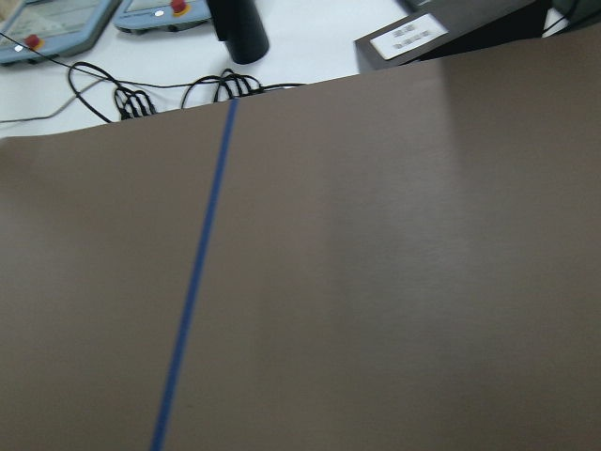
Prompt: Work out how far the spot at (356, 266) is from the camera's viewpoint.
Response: 0.364 meters

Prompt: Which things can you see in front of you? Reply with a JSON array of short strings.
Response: ["brown surface", "blue stripe", "white surface", "black cables", "dark cylindrical object", "dark box-like object with white label", "blue-grey devices with red buttons"]

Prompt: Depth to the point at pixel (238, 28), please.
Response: 0.681 meters

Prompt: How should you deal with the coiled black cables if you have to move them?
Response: Grip them gently and move them slowly, without yanking, so they don't tangle or pull on whatever they're connected to.

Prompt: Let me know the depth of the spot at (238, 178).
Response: 0.450 meters

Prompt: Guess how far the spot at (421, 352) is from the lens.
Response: 0.316 meters

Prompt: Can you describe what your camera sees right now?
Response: Most of the view is a plain brown surface with a single blue stripe running up its left side. Beyond its far edge is a white surface with black cables, a dark cylindrical object, a dark box-like object with a white label, and parts of two blue-grey devices with red buttons.

